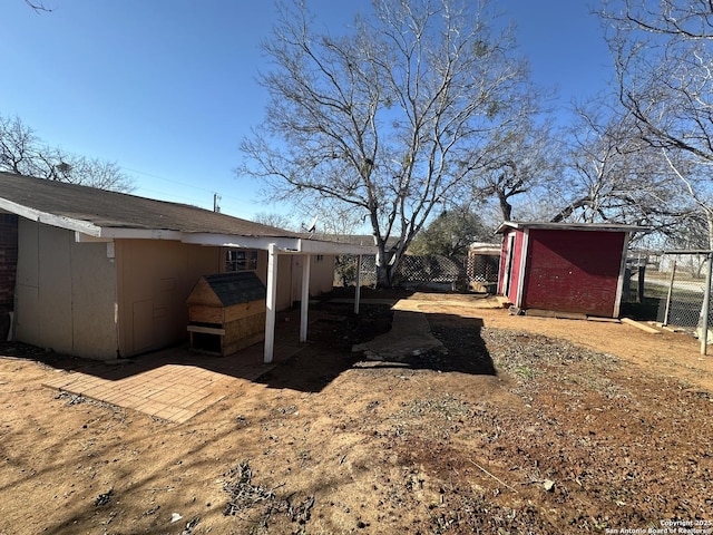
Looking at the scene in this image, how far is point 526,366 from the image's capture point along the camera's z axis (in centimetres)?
548

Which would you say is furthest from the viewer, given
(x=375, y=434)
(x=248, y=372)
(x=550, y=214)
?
(x=550, y=214)

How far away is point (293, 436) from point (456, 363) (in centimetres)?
316

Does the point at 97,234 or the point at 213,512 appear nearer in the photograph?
the point at 213,512

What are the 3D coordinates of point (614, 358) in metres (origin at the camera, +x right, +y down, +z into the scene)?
(4.63, 1.63, 6.14)

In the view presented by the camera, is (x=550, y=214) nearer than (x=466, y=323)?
No

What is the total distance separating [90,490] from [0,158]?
2824 cm

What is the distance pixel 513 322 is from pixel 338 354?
5.41m

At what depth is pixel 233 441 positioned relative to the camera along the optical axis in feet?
10.3

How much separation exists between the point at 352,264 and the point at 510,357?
12039mm

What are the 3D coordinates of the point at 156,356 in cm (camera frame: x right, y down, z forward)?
(-324, 144, 555)

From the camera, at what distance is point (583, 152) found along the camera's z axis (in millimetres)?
16797

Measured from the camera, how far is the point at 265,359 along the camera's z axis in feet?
17.6

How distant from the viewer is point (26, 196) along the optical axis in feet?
16.7

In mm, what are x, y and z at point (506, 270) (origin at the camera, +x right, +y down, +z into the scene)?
(5533, 103, 12633)

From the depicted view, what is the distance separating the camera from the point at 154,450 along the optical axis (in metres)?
2.98

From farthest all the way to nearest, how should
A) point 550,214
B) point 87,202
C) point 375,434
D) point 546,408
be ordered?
point 550,214 > point 87,202 > point 546,408 > point 375,434

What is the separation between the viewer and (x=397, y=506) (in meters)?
2.29

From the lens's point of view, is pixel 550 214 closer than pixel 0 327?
No

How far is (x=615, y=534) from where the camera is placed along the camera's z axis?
210 centimetres

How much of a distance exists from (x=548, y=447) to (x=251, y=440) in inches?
106

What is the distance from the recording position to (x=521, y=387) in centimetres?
458

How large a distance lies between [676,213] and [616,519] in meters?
16.6
